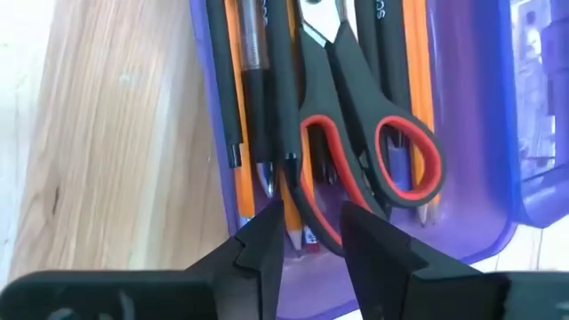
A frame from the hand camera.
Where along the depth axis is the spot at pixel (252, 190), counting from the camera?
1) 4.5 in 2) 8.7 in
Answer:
1)
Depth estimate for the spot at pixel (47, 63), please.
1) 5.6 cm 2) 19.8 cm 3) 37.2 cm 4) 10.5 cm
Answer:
4)
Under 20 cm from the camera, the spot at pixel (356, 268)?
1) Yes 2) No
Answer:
1)
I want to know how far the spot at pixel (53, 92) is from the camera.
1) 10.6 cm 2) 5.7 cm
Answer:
1)
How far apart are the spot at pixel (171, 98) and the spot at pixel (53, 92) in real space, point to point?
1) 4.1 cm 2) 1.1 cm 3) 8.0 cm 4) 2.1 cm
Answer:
1)
